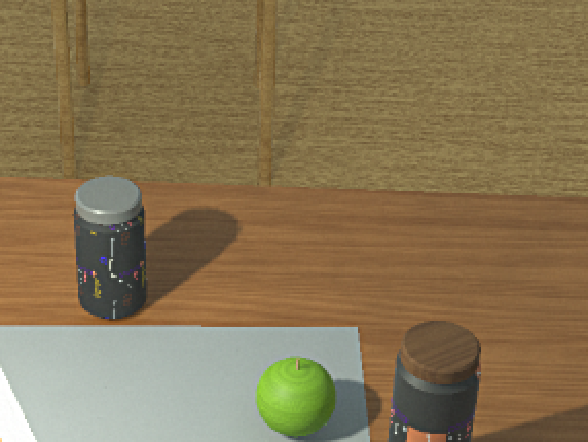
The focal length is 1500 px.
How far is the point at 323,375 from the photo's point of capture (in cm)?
120.8

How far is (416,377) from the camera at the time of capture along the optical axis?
1.093 metres

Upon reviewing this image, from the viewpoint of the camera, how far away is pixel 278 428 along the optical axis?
3.954ft

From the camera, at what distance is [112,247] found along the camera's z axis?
128.7 centimetres

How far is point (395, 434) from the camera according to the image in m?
1.138

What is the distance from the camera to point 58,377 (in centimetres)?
127.7

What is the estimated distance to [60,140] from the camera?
2.891m

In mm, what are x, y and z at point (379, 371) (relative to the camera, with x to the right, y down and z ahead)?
(74, 131, 1298)

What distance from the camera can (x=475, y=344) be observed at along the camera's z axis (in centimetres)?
110.5

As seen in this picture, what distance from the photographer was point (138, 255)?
1310mm
